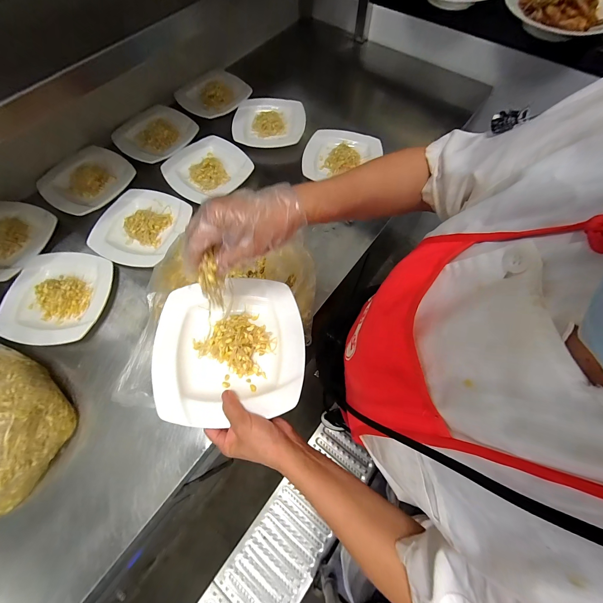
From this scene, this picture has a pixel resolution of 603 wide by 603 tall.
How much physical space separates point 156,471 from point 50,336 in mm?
318

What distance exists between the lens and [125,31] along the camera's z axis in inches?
20.63

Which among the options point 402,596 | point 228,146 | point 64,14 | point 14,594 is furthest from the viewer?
point 228,146

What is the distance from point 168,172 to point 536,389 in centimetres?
77.5

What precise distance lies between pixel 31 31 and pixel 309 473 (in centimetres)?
83.2

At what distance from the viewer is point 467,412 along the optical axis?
183mm

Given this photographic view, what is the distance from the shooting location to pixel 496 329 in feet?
0.610

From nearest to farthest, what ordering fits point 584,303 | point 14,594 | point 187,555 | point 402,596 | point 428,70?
point 584,303 → point 402,596 → point 14,594 → point 428,70 → point 187,555

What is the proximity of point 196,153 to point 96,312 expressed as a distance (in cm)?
46.0

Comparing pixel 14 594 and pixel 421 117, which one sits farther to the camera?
pixel 421 117

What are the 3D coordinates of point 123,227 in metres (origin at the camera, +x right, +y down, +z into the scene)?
(-0.396, -0.166, 0.606)

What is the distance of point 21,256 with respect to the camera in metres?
0.590

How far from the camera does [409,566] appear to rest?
0.847 ft

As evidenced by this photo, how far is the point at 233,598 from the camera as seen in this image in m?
0.922

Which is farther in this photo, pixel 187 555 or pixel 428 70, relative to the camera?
pixel 187 555

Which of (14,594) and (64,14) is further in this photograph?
(64,14)

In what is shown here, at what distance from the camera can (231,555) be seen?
97.1cm

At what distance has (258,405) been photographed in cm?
35.5

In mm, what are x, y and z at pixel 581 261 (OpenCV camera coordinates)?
(166, -23, 161)

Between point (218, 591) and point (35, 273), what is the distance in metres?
1.149

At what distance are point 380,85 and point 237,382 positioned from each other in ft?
3.564

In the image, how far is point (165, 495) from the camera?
453mm

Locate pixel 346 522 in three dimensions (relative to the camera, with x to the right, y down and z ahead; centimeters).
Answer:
(4.9, 24.0, 29.5)
